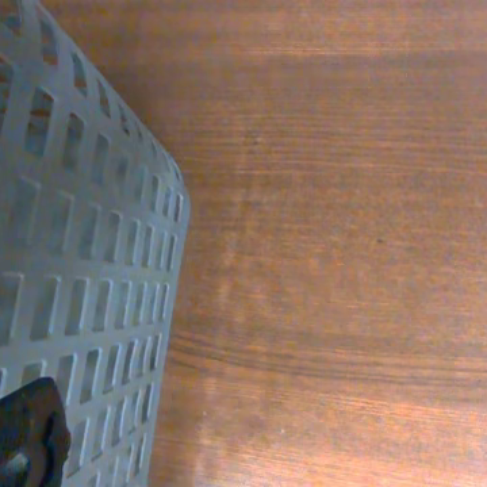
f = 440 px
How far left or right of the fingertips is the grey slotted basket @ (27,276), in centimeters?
Left: 10.1 centimeters
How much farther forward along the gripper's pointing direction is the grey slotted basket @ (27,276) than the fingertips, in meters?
0.079 meters
